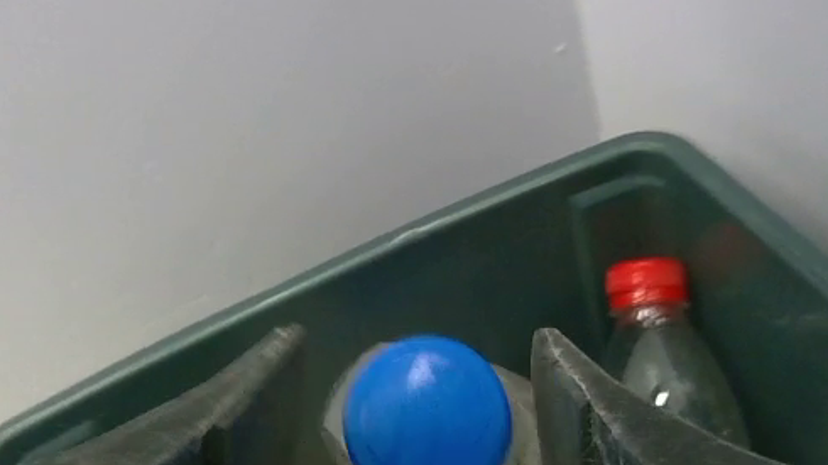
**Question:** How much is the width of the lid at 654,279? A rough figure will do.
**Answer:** 2 cm

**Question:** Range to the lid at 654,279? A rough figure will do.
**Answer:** 28 cm

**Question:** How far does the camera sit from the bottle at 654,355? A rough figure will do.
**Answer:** 28 cm

